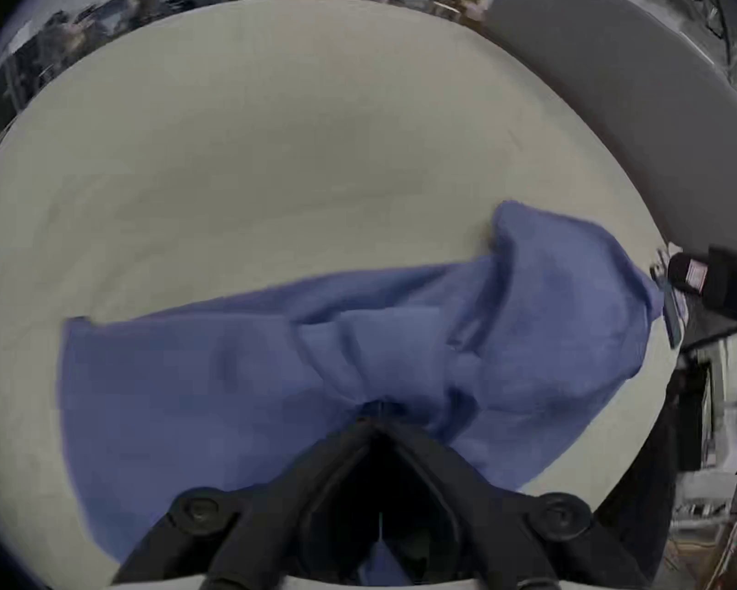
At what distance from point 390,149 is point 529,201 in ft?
0.503

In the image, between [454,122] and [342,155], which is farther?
[454,122]

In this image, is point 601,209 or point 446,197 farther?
point 601,209

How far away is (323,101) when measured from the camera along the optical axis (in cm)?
21.9

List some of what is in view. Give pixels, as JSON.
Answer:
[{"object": "shirt", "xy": [183, 393]}]

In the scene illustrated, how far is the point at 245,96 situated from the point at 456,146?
9.10 inches

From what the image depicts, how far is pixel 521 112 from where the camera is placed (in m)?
0.331

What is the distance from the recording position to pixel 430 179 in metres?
0.204

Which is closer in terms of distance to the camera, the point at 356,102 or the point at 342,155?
the point at 342,155

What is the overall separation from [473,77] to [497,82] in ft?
0.284

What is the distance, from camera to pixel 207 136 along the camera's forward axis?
18.0 centimetres

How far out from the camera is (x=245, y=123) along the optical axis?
0.191 m

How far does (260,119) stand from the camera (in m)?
0.195

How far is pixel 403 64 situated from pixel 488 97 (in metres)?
0.149

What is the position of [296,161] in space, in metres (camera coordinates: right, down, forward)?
(-0.058, -0.105, 0.185)

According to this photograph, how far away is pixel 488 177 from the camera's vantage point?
0.226 metres

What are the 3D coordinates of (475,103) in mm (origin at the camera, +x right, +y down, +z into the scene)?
(153, -283, 294)

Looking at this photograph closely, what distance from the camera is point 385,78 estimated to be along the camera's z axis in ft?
0.869
